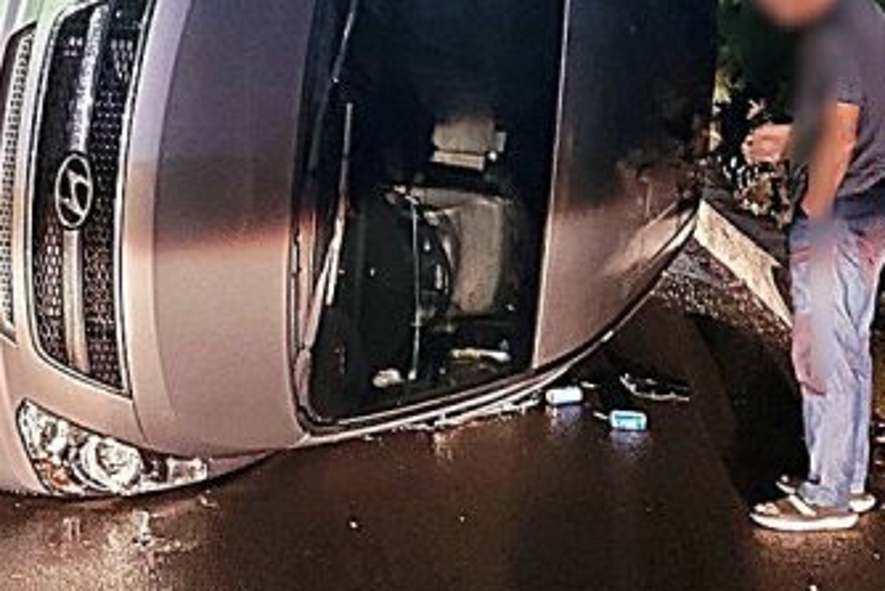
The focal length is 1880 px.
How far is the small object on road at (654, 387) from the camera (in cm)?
760.2
